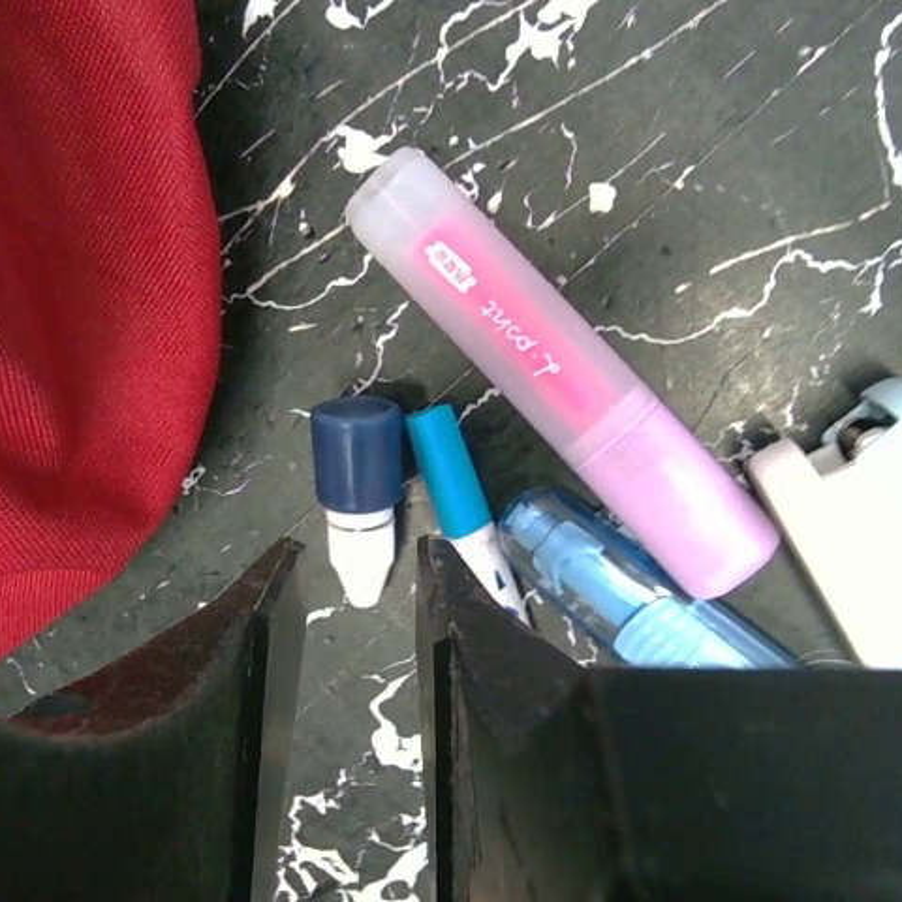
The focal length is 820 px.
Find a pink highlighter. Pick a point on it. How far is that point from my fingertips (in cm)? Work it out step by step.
Where the fingertips would meet: pixel (356, 556), depth ≈ 14.9 cm
Pink highlighter: pixel (699, 525), depth ≈ 17.0 cm
Forward = object depth - fingertip depth = 17.0 - 14.9 = 2.1 cm
Right of the fingertips ≈ 7.0 cm
Down from the fingertips ≈ -0.4 cm
Straight-line distance = sqrt(forward^2 + right^2 + down^2) = sqrt(2.1^2 + 7.0^2 + (-0.4)^2) = 7.3 cm
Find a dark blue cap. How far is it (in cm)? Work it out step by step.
Pixel: (356, 423)
Edges: (357, 397), (357, 512)
Apparent size = 512 - 397 = 115 px
Physical size ≈ 2.6 cm
Depth = focal length * physical size / apparent size = 820 * 2.6 / 115 = 18.5 cm
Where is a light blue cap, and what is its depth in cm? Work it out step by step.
Pixel: (435, 423)
Edges: (426, 411), (469, 533)
Apparent size = sqrt((469 - 426)^2 + (533 - 411)^2) = 129 px
Physical size ≈ 3.0 cm
Depth = focal length * physical size / apparent size = 820 * 3.0 / 129 = 19.1 cm
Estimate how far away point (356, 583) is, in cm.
19.9
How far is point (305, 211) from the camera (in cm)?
19.5
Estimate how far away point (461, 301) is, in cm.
17.6
